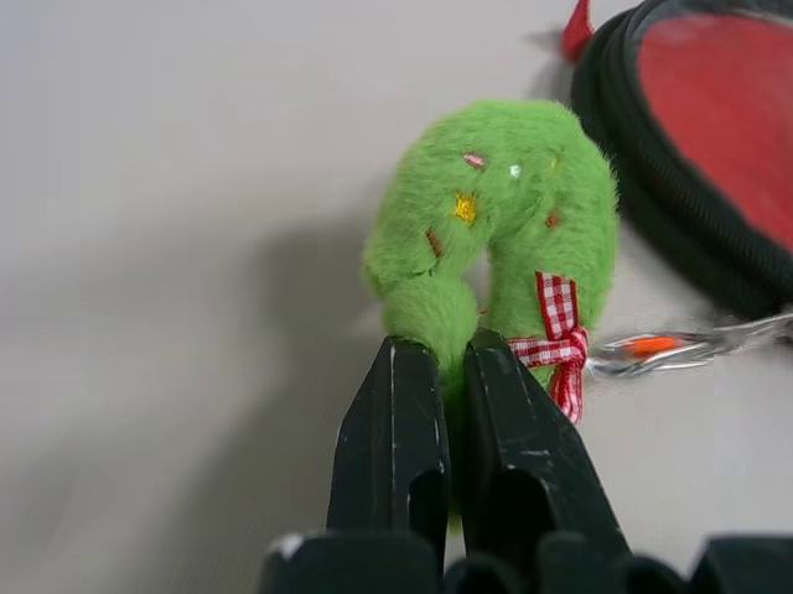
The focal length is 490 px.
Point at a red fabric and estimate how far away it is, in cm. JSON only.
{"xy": [563, 349], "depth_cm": 10.2}
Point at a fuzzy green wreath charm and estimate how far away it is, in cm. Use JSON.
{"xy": [504, 178], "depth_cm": 9.6}
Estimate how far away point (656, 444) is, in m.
0.116
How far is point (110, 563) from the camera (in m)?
0.088
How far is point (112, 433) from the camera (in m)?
0.100
